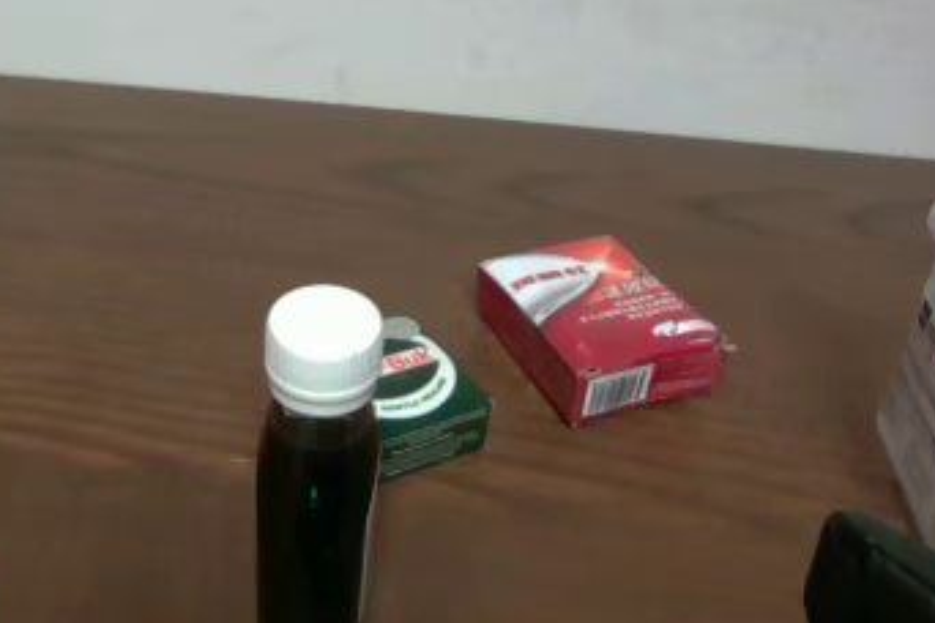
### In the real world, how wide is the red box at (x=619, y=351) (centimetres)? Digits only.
7.8

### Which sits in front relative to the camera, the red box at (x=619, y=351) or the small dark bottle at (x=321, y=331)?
small dark bottle

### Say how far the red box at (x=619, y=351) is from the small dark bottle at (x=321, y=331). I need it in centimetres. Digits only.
17.5

